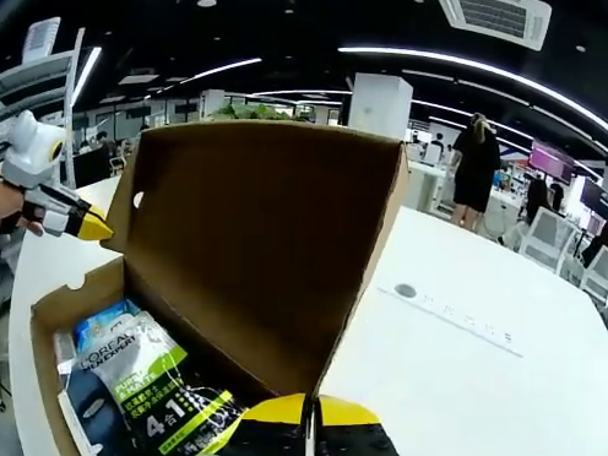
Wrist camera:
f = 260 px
- Measure the straight-line distance from the surface at (239, 278) to the surface at (384, 114). Give it in centimeters.
= 551.4
- In three-dimensional space, how far apart are the surface at (221, 233) and the surface at (411, 273), in centimeters?
= 41.7
- Which is further off, the surface at (221, 233) or the surface at (411, 273)?
= surface at (411, 273)
- Range to the surface at (239, 278), in centimeters?
= 16.8
